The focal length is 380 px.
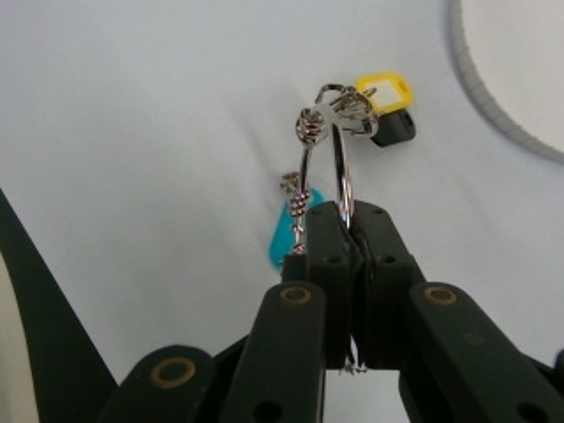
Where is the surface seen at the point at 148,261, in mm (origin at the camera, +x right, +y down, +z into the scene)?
(-75, 29, 223)

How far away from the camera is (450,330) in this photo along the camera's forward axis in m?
0.059

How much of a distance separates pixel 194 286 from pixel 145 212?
50 millimetres

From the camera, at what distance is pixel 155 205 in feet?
0.731

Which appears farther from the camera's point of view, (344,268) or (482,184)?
(482,184)

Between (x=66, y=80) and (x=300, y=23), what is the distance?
0.137m

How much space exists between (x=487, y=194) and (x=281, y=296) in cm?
17.9

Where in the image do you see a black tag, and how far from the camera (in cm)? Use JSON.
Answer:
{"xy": [397, 133], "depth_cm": 20.0}

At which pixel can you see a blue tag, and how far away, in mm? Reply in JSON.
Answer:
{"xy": [286, 238], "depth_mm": 212}

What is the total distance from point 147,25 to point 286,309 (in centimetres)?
21.2

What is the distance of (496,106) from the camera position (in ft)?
0.641

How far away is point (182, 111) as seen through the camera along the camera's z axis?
0.725 ft

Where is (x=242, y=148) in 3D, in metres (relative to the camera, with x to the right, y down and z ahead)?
(-0.022, -0.035, 0.218)

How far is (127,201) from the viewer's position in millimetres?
224

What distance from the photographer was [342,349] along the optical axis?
0.262ft

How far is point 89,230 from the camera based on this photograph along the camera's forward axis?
0.742 feet

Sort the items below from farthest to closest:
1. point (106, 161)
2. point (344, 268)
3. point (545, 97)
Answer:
1. point (106, 161)
2. point (545, 97)
3. point (344, 268)

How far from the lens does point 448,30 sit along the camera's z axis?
20.8 cm

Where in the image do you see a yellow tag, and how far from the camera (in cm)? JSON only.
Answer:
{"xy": [383, 90], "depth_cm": 19.6}

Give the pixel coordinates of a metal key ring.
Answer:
(339, 159)

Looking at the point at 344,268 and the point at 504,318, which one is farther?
the point at 504,318
